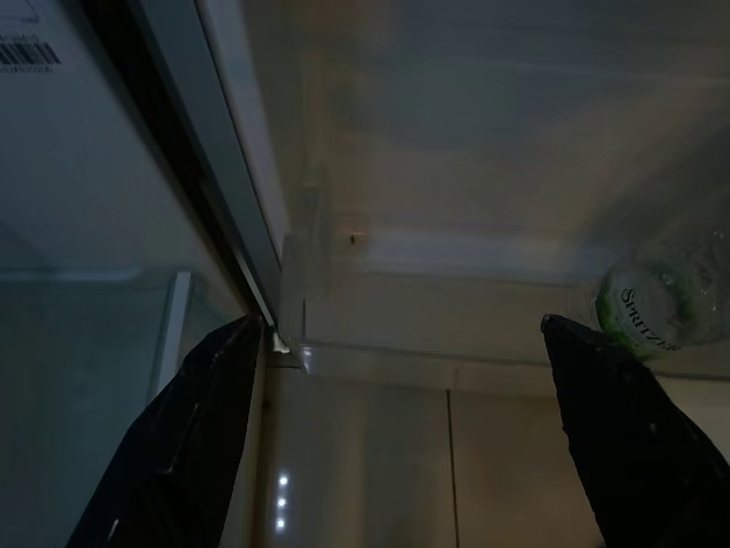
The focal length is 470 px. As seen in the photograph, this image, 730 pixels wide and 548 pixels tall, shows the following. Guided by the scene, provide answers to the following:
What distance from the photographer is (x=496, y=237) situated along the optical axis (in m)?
0.30

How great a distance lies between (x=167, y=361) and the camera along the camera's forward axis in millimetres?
269

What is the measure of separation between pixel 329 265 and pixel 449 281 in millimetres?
79

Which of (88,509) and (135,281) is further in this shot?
(135,281)

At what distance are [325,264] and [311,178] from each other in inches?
2.32

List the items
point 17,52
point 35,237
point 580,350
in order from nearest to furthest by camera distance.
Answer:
point 580,350 < point 17,52 < point 35,237

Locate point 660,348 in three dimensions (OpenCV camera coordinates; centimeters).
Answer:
(12.9, 3.3, 19.9)

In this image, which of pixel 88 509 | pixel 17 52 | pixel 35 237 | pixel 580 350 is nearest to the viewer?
pixel 88 509

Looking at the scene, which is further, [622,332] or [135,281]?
[135,281]

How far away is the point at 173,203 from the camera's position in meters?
0.24

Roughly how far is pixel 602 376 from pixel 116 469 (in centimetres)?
8.1

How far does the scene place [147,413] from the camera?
74 millimetres

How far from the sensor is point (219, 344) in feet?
0.29

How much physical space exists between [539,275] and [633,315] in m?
0.10

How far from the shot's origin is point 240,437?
93 mm

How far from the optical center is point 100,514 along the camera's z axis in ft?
0.20

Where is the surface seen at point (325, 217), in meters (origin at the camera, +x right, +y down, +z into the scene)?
(-0.023, -0.033, 0.271)

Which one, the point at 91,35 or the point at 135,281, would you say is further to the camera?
the point at 135,281

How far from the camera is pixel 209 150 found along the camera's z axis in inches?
8.21

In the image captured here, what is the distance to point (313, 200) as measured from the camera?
0.24 m

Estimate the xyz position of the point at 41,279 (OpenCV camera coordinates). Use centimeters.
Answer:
(-20.3, 0.3, 28.8)

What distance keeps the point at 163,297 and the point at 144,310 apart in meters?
0.01

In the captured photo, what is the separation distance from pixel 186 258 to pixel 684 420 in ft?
0.88
